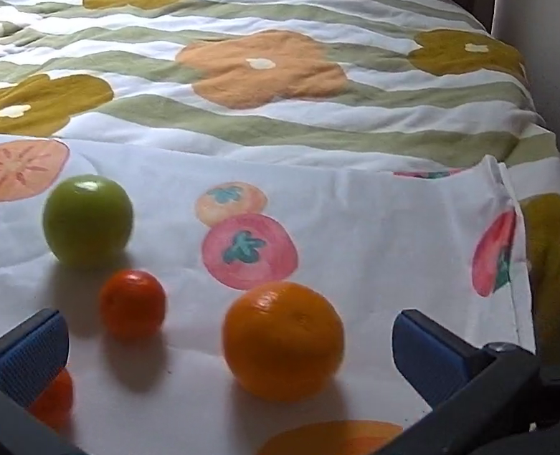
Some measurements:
**Question:** closer one? the spot at [108, 256] / the spot at [190, 17]
**Answer:** spot at [108, 256]

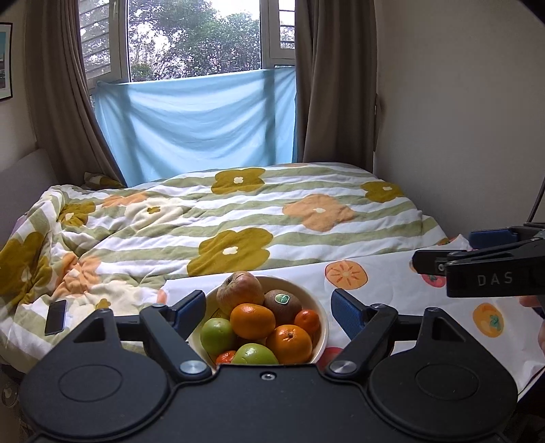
**Question:** closer one? the spot at [315, 254] / the spot at [326, 120]
**Answer:** spot at [315, 254]

